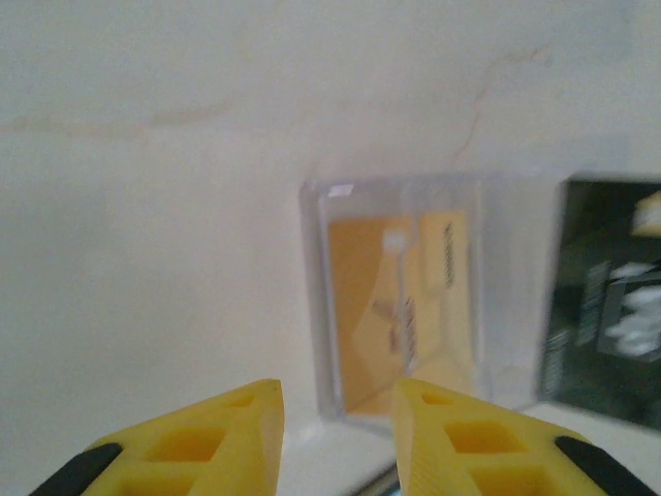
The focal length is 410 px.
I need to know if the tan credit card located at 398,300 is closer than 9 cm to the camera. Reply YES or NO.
NO

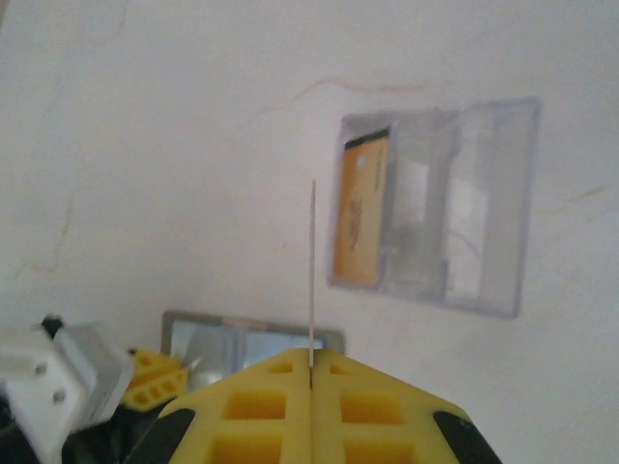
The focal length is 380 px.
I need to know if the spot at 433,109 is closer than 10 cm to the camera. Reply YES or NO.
NO

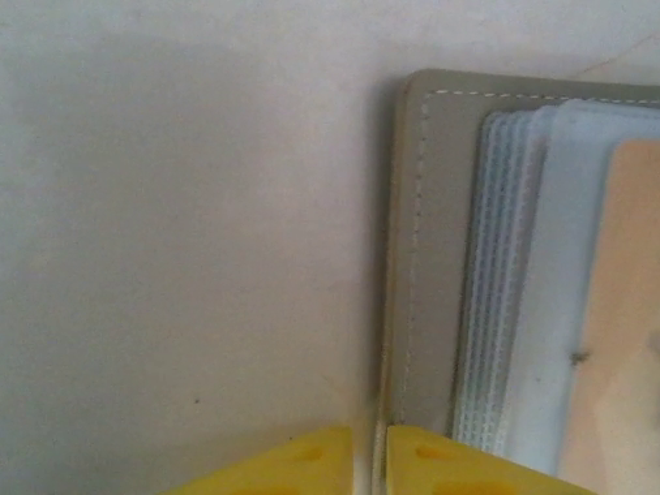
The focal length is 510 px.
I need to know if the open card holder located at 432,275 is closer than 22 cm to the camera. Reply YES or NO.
YES

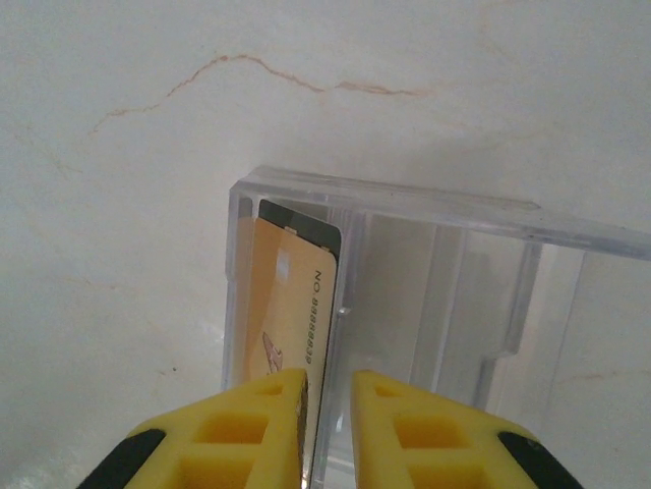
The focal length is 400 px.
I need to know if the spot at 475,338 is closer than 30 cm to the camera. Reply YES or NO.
YES

